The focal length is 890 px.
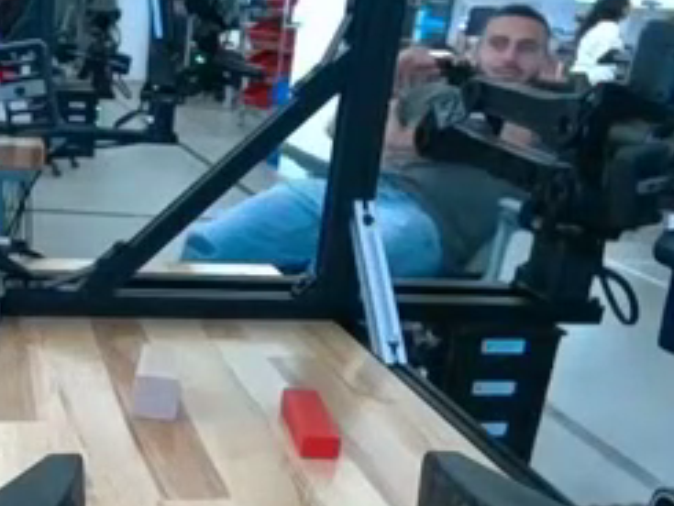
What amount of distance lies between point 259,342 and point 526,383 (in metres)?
0.304

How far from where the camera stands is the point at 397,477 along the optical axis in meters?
0.540

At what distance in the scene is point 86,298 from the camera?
73.4cm

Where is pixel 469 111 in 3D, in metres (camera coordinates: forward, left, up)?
(0.997, -0.134, 0.147)

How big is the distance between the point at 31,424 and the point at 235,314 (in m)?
0.288

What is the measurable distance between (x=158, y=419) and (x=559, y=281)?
0.466 meters

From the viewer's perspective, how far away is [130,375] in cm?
62.9

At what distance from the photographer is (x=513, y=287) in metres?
0.917

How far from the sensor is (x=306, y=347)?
738 mm

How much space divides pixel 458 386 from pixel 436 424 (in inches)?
10.28

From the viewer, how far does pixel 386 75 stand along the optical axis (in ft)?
2.511

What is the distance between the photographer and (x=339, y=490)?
1.680ft

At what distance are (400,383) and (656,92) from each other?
330 millimetres

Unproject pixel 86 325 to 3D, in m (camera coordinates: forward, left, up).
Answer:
(0.711, 0.205, -0.059)

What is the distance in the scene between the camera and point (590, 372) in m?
3.430

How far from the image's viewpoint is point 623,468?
8.796 feet

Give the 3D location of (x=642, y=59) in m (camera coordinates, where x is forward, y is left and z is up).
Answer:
(0.807, -0.247, 0.158)

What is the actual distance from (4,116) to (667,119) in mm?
544

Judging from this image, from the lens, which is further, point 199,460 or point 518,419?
point 518,419
